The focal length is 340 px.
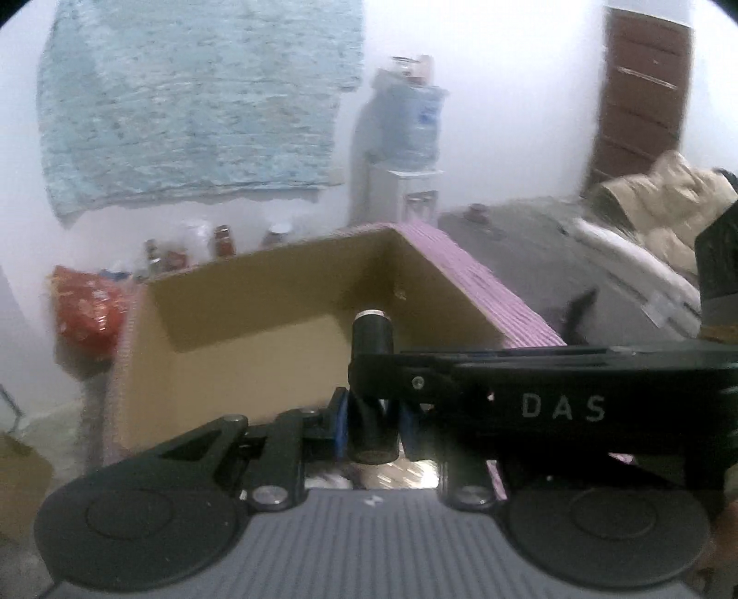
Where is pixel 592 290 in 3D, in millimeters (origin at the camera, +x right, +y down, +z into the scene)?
(514, -56, 688)

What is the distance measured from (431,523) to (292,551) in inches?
0.98

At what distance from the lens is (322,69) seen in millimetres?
1223

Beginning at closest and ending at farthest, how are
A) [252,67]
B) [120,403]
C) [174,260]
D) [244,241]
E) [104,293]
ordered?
[120,403]
[104,293]
[252,67]
[174,260]
[244,241]

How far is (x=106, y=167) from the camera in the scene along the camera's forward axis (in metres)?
0.985

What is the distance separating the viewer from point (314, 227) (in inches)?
64.61

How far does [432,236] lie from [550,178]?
86.97 inches

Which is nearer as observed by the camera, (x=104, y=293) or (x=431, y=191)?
(x=104, y=293)

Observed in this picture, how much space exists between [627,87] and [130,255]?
353.2 cm

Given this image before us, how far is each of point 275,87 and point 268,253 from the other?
3.955 feet

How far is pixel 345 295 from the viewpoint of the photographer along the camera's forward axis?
46.2cm

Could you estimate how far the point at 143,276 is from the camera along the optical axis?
1180 millimetres

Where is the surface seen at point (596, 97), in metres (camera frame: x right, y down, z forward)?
(1.855, -1.787, 1.986)

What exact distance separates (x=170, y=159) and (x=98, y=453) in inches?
43.73

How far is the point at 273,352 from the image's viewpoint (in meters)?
0.410

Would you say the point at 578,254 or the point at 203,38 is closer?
the point at 578,254

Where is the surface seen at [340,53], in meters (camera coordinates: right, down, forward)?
(-0.136, -1.148, 1.209)

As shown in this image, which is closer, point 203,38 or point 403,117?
point 203,38

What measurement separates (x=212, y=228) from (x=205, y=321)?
1175mm

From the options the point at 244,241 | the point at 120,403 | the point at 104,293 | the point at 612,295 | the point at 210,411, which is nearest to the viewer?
the point at 120,403

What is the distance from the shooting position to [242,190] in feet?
4.513

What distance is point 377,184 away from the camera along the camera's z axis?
158.3cm

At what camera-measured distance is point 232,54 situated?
100.6 cm
